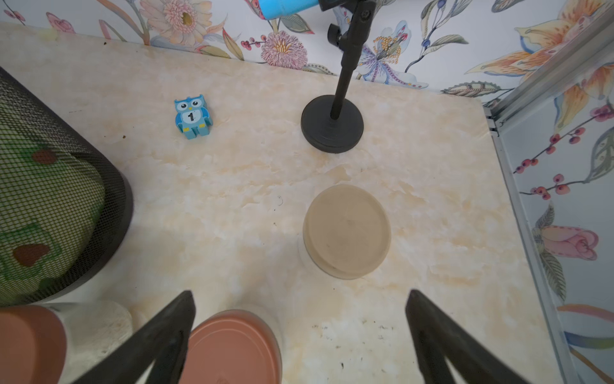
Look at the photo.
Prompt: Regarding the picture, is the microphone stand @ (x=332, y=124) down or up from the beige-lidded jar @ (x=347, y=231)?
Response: Up.

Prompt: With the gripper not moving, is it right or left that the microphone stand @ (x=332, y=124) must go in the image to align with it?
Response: Left.

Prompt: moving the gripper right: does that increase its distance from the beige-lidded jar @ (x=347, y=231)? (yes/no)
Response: No.

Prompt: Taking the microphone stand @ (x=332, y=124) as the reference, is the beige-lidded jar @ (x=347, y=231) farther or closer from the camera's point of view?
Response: Closer.

